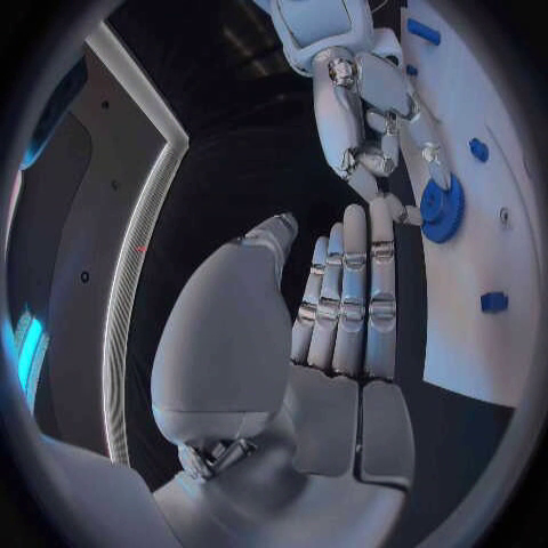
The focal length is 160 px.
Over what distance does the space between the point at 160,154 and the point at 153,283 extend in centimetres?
101.9

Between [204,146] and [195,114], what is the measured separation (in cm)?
43.3

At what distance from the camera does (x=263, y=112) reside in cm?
107.6

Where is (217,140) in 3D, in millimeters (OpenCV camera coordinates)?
(-530, -962, 1143)

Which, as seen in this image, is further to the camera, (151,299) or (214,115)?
(214,115)

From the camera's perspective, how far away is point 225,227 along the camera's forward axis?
0.85 meters

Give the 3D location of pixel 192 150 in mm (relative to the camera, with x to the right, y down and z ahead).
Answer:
(-850, -1009, 1246)

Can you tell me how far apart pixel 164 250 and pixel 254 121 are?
109.3 cm

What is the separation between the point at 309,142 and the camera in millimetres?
851

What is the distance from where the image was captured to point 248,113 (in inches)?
44.20

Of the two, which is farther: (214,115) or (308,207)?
(214,115)

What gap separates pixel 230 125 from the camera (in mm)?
1165

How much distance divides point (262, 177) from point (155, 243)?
903 millimetres

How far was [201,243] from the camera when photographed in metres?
0.86

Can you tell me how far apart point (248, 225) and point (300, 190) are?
318 millimetres

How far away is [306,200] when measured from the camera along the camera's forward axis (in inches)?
29.72

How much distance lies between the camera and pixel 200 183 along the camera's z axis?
103.2 centimetres

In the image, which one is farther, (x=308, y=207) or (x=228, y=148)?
(x=228, y=148)

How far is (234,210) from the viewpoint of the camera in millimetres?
862

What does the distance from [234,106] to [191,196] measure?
2.707ft

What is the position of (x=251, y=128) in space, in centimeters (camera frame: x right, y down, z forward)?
(-20.4, -95.7, 105.1)
